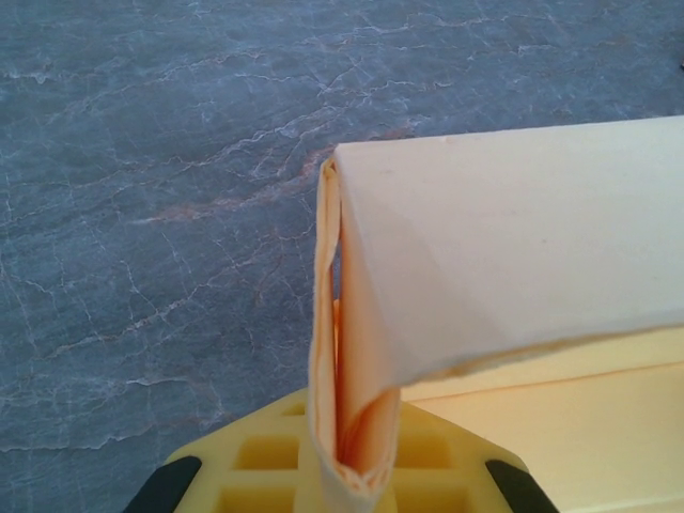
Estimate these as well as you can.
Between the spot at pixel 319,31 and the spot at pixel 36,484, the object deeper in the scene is the spot at pixel 319,31.
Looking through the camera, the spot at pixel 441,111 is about twenty-eight centimetres away.
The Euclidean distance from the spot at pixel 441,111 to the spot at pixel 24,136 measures twenty-five centimetres.
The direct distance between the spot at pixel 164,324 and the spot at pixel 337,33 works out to twenty-four centimetres.
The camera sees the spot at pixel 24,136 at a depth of twenty-two centimetres.
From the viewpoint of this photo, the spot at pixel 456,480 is six centimetres away.
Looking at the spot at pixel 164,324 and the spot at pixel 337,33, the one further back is the spot at pixel 337,33.
